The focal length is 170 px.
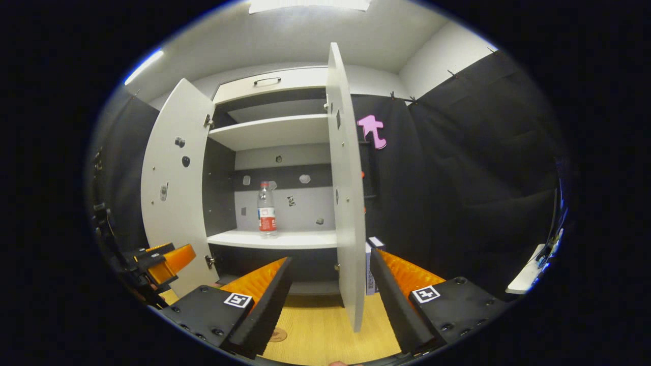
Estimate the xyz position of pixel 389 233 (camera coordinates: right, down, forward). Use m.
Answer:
(0.399, 0.337, 0.939)

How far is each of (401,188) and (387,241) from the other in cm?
39.6

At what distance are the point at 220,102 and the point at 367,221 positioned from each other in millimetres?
1057

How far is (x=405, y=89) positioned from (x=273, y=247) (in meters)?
2.10

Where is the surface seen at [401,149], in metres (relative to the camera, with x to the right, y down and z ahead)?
(0.513, -0.289, 1.002)

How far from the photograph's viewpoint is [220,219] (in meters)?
0.58

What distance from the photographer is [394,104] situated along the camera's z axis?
1.05 metres

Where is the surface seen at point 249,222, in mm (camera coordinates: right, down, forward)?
(-394, 205, 744)

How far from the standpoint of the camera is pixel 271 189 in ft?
2.55

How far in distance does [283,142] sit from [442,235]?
117.3 cm

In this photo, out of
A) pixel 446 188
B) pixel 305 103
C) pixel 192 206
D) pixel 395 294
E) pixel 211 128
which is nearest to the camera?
pixel 395 294

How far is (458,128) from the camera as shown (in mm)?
701

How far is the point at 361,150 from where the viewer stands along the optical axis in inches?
38.97

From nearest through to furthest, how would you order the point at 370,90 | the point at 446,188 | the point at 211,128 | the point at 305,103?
the point at 211,128 < the point at 305,103 < the point at 446,188 < the point at 370,90

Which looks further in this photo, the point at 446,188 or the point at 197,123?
the point at 446,188

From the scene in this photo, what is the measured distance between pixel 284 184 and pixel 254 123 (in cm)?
37.6

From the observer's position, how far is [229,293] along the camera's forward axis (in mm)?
66

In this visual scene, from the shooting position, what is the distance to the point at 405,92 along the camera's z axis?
1.40 m

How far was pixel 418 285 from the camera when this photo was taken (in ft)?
0.24

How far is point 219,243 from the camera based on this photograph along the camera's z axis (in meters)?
0.45

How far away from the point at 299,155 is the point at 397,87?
1.63 metres

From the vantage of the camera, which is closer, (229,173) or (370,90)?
(229,173)

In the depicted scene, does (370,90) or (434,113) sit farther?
(370,90)
